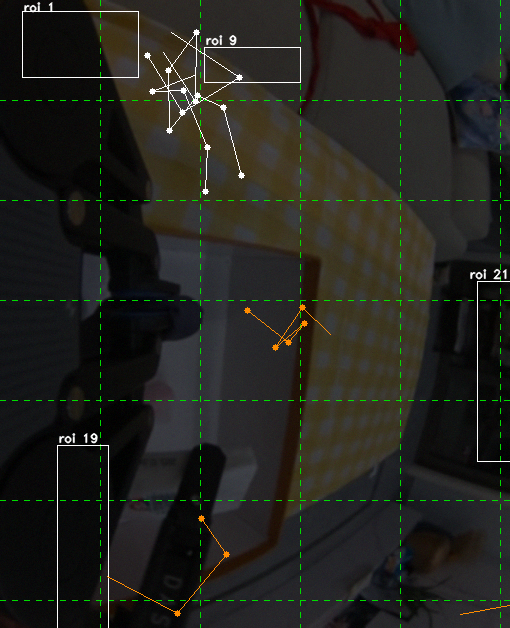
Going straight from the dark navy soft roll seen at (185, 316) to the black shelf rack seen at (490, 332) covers 232 cm.
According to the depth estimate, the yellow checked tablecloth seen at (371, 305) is 55 cm from the camera.
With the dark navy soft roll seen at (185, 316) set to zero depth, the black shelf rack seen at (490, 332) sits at 168 cm.
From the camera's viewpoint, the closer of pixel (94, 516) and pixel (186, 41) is pixel (94, 516).
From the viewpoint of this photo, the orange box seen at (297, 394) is 27 cm away.
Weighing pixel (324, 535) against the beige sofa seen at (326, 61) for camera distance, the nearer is the beige sofa seen at (326, 61).
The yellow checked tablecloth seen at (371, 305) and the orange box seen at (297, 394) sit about 33 cm from each other.
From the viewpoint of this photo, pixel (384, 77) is 51 cm away.
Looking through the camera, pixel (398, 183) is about 60 cm away.
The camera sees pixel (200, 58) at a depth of 28 cm.
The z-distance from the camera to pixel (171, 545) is 11 cm.
